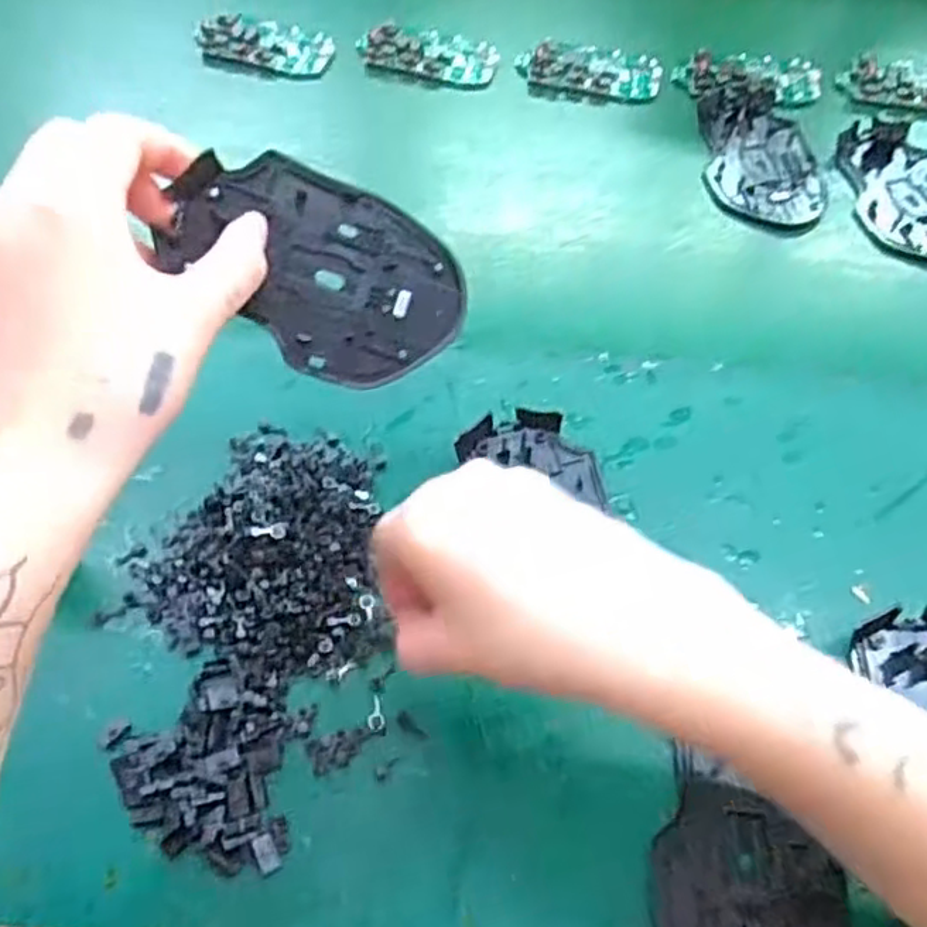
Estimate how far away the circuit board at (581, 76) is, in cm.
58.7
